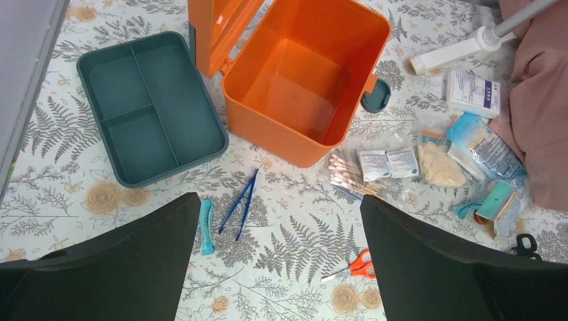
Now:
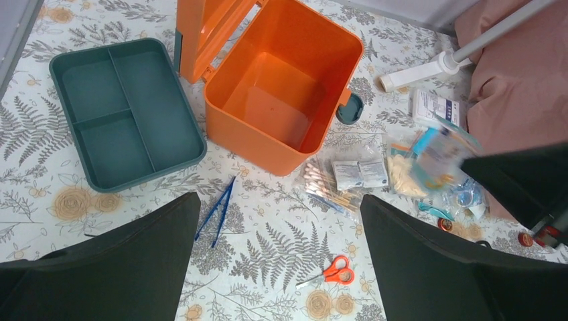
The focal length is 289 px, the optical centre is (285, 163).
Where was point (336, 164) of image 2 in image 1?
[362, 154]
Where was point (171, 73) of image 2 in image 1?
[191, 65]
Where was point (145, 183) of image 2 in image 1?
[170, 177]
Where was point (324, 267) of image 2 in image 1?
[350, 261]
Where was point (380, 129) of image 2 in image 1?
[409, 115]
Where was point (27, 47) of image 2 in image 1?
[56, 47]
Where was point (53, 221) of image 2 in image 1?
[87, 214]
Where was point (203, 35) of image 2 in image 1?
[220, 26]
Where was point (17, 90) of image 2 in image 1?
[49, 90]
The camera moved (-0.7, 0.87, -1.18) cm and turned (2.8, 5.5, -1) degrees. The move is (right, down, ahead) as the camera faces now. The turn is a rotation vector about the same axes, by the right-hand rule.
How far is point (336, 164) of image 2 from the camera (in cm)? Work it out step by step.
Same point in image 1: (362, 154)
Lens distortion: small
Corrected for the turn = (362, 154) rotated by (-2.8, -5.5, 1) degrees = (333, 169)
Parallax in y = 169 − 164 = 5 px, too small to triangulate
Depth ≈ 47.9 cm
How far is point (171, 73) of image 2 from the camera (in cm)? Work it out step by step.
Same point in image 1: (191, 65)
Lens distortion: small
Corrected for the turn = (191, 65) rotated by (-2.8, -5.5, 1) degrees = (163, 75)
Parallax in x = 163 − 171 = -8 px, too small to triangulate
Depth ≈ 45.4 cm
